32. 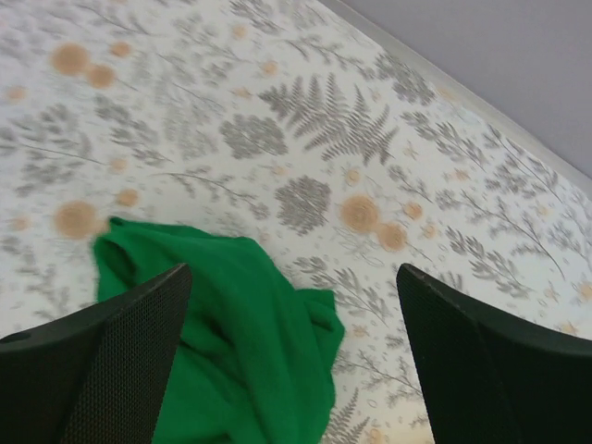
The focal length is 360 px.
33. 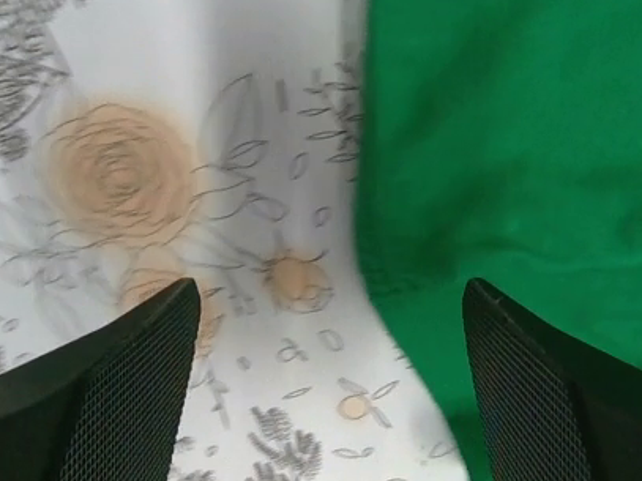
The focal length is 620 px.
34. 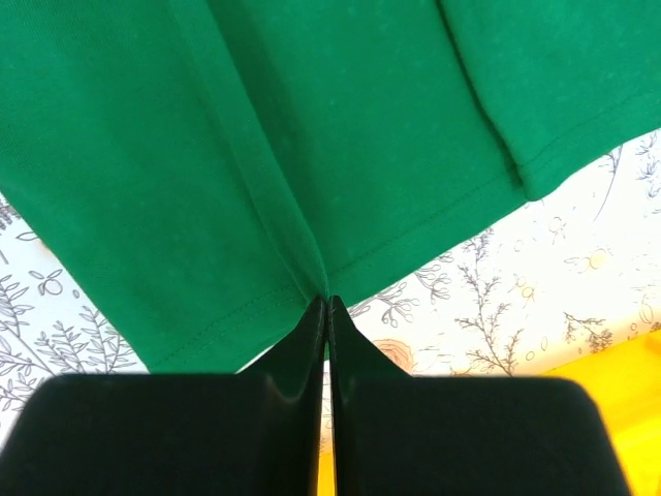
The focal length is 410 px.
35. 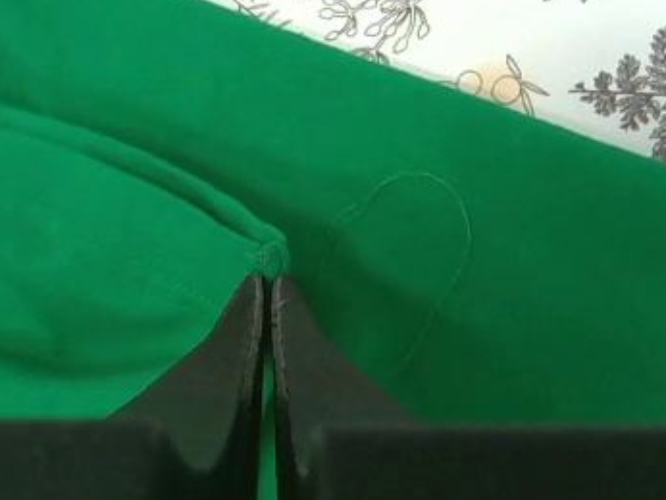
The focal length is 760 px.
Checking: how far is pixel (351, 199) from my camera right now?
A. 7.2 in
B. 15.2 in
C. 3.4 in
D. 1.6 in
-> A.
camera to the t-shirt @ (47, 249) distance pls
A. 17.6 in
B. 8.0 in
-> B.
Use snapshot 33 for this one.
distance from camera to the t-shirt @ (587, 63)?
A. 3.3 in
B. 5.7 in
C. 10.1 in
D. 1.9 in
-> B.
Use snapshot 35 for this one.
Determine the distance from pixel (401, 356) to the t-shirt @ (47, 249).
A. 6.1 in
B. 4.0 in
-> B.
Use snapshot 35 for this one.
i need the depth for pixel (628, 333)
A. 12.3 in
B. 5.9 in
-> B.
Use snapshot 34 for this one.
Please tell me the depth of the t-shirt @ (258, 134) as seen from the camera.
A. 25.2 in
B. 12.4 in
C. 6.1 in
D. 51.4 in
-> C.
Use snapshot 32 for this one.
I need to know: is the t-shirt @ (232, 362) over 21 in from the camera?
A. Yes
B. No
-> B.
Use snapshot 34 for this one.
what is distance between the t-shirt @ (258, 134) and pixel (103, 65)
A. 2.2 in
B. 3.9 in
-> A.
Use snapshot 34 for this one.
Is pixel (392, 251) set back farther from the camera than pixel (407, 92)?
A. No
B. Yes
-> B.
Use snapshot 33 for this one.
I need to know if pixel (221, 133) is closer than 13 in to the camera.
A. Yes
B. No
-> A.
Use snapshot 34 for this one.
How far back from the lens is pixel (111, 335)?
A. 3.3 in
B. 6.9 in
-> B.
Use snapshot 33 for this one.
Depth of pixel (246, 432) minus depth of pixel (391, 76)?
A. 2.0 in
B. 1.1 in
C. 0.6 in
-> A.
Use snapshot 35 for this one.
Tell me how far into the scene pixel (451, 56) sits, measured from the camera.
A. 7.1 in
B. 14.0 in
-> A.
